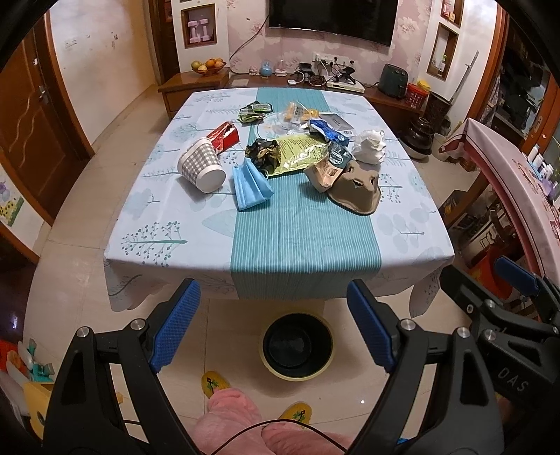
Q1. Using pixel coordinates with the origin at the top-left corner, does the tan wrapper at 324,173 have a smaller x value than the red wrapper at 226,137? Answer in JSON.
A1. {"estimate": "no"}

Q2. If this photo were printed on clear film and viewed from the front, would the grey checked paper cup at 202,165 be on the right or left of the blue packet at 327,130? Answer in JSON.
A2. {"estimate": "left"}

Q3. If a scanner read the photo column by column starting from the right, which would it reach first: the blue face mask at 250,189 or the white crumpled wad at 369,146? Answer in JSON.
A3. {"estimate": "the white crumpled wad"}

